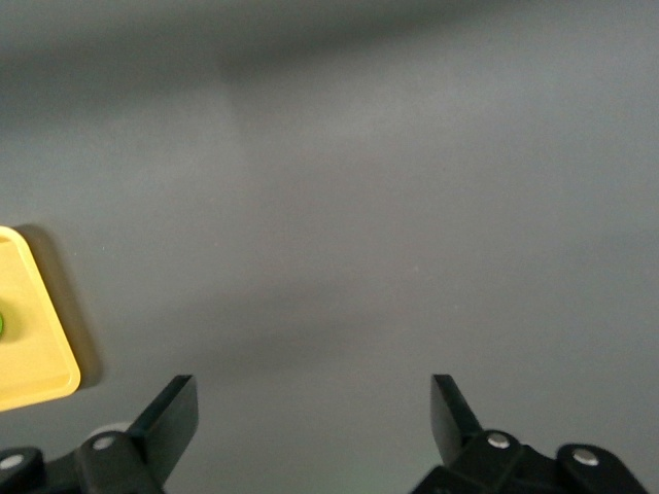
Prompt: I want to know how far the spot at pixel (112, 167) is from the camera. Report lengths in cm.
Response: 54.8

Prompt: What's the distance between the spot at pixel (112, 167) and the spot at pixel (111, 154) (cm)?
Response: 1.7

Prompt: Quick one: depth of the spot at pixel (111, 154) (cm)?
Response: 54.4

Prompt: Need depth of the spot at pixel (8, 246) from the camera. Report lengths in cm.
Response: 56.5

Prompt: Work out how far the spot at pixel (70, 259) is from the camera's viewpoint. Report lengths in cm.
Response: 57.4

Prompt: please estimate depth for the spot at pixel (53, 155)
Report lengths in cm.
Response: 54.4

